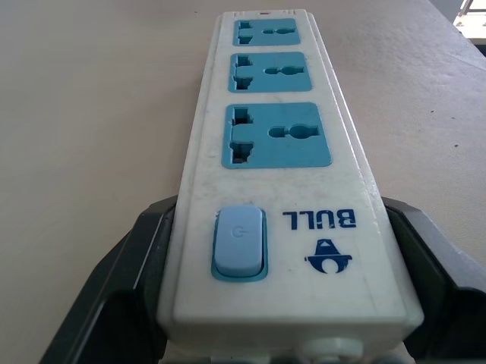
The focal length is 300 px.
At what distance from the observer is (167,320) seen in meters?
0.061

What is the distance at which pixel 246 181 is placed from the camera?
0.082m

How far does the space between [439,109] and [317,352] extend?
161 mm

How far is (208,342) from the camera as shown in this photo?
2.60 inches

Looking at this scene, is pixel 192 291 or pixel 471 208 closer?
pixel 192 291

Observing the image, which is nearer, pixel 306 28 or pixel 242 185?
pixel 242 185

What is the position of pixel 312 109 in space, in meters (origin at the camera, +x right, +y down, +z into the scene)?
(0.024, -0.025, 0.103)

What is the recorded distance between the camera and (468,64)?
0.657ft

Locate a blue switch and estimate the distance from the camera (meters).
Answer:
(239,243), 0.068 meters

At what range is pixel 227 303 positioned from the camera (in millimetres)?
61

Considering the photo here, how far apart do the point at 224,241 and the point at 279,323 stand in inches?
0.82

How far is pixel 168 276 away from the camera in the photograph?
68 mm

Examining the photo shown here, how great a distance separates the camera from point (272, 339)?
0.065 metres

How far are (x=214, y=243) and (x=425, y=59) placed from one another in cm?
21.5

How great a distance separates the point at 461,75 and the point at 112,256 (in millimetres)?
227

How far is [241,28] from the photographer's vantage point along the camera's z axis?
0.164 meters

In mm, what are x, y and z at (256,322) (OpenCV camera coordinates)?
(3, 28, 60)

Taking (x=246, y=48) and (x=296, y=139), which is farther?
(x=246, y=48)
